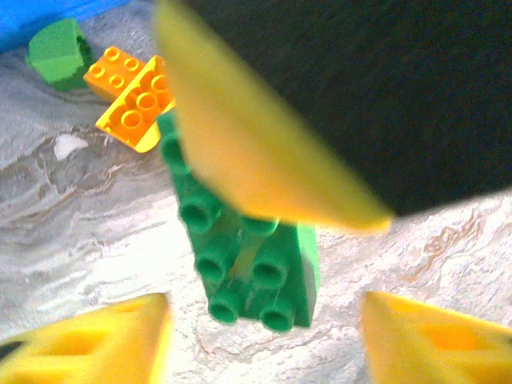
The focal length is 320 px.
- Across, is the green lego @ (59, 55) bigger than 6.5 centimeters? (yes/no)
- no
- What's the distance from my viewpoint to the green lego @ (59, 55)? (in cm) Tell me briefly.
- In this image, the depth of the green lego @ (59, 55) is roughly 19.7 centimeters.
